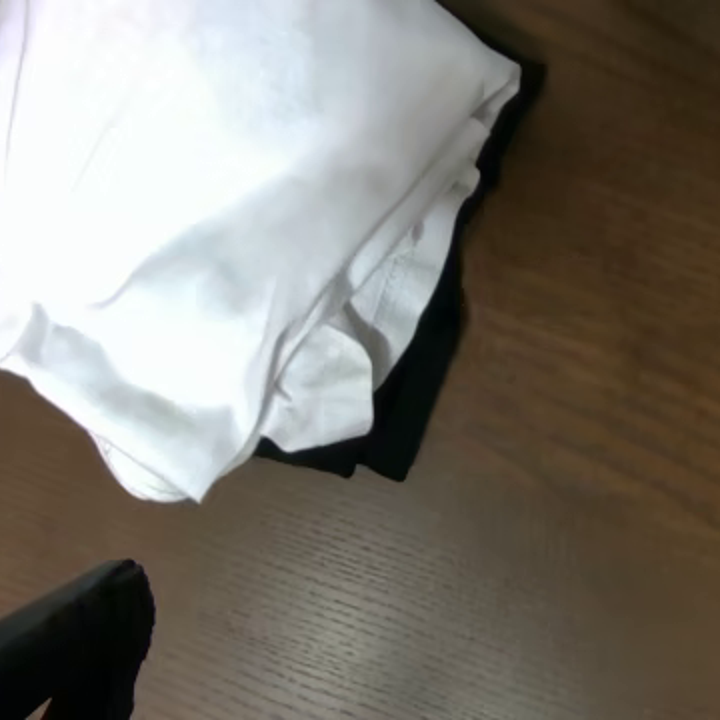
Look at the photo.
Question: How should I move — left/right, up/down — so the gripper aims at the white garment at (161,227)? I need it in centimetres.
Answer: 10.1 centimetres to the left; 1.6 centimetres up

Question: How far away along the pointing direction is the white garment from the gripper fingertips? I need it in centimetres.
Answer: 14.7 centimetres

